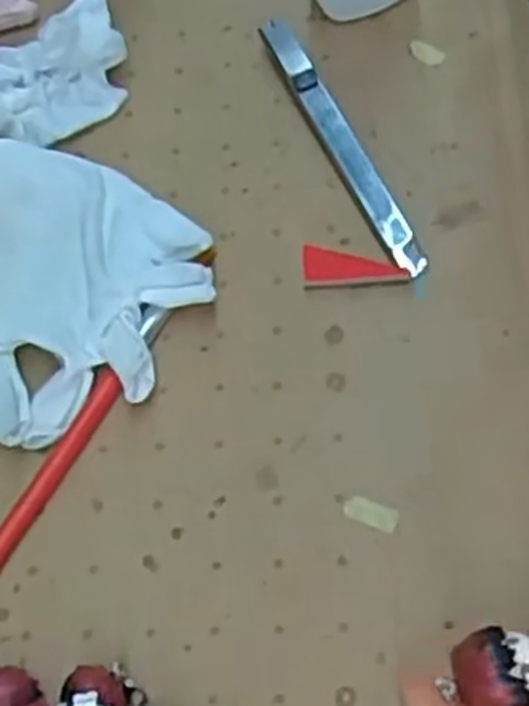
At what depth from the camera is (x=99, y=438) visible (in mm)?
348

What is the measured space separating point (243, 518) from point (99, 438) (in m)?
0.057

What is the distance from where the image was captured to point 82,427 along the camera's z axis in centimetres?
34.7

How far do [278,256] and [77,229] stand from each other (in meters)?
0.075

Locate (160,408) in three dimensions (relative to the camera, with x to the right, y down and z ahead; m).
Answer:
(-0.035, 0.019, 0.350)

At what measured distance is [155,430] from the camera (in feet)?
1.140

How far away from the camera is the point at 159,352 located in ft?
1.178

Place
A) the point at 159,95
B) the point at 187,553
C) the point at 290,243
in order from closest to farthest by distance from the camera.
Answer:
the point at 187,553, the point at 290,243, the point at 159,95

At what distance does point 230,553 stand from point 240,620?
0.021 m

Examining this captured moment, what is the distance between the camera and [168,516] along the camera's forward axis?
0.336 m

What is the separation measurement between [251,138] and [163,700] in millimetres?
206

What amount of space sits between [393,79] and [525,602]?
0.206 m

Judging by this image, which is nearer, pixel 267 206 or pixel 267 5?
pixel 267 206

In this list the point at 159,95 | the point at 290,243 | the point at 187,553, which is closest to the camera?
the point at 187,553

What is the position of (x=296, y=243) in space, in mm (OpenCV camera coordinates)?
(12, -40, 369)

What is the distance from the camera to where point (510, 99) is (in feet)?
1.280

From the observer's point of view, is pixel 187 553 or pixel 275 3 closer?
pixel 187 553

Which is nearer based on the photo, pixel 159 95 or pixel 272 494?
pixel 272 494

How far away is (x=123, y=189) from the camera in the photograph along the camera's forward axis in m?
0.384

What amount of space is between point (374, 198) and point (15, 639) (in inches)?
7.52

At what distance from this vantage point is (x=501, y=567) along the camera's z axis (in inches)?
12.37

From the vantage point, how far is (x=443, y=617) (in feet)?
1.014

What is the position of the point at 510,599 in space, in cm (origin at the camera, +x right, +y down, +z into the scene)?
(7.4, 7.4, 31.0)
